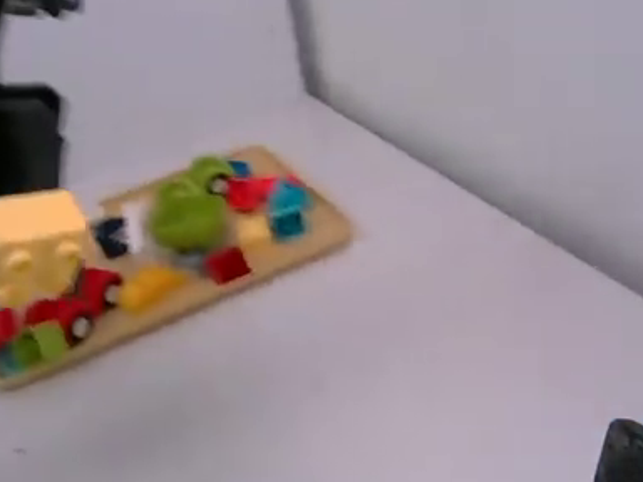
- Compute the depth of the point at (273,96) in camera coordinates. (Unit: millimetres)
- 963 mm.
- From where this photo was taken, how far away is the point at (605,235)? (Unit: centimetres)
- 58.6 cm.
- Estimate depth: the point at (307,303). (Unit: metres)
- 0.591 m.
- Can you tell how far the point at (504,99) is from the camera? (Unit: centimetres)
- 63.3 cm.
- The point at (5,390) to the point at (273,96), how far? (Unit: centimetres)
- 57.2 cm.
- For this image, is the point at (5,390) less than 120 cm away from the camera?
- Yes.
